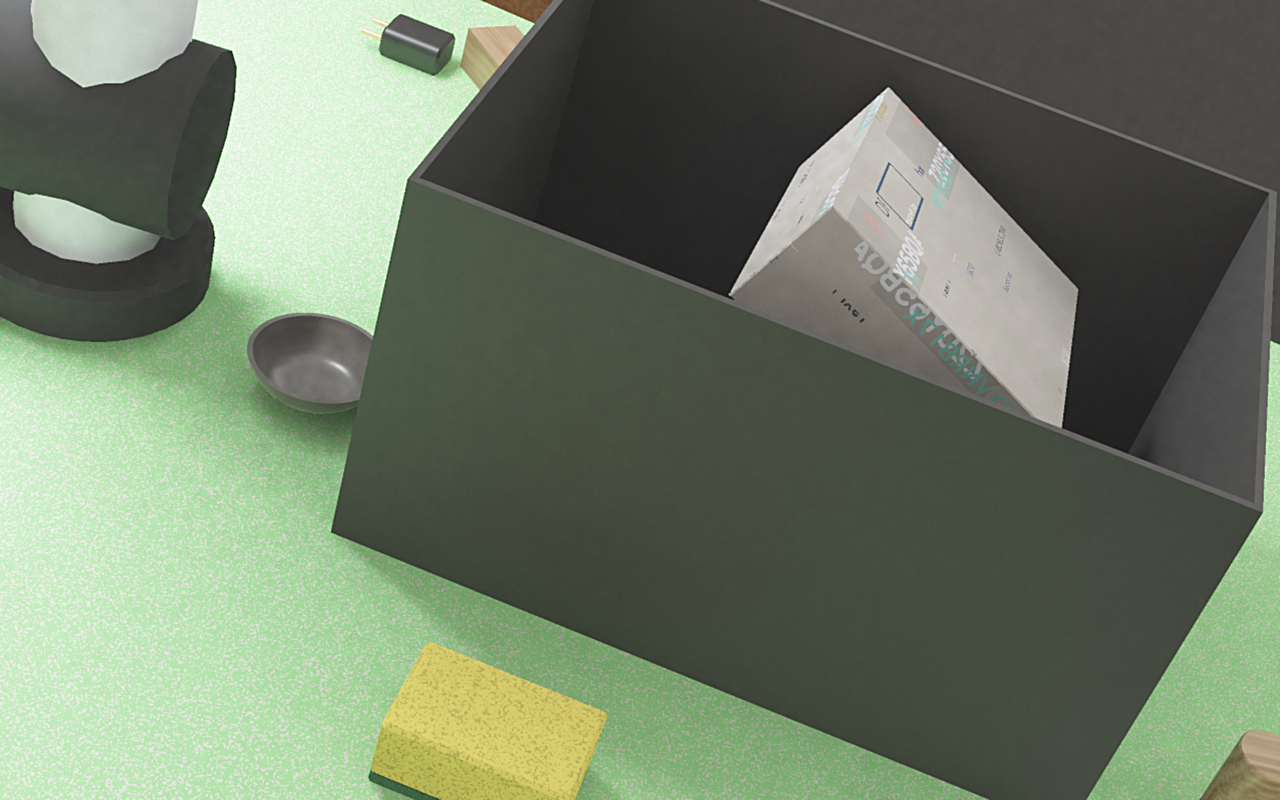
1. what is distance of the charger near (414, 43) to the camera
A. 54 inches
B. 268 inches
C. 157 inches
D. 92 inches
A
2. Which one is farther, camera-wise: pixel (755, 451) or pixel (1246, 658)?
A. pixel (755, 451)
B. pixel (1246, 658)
B
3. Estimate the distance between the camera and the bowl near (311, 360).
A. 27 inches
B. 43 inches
B
